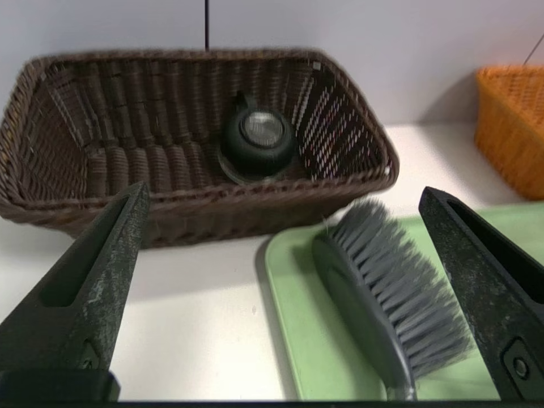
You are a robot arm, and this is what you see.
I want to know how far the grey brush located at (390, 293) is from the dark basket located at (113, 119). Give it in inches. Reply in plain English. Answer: Straight-line distance, the grey brush located at (390, 293) to the dark basket located at (113, 119): 12.3 in.
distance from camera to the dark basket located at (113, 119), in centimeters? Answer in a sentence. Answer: The dark basket located at (113, 119) appears at a camera distance of 38.0 cm.
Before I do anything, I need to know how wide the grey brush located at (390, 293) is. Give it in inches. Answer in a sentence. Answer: The width across the grey brush located at (390, 293) works out to 3.3 in.
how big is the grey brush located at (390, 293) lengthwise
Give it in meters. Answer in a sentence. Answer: The overall length of the grey brush located at (390, 293) works out to 0.136 m.
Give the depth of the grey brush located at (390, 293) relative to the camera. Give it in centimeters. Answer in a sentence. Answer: The depth of the grey brush located at (390, 293) is 27.1 cm.
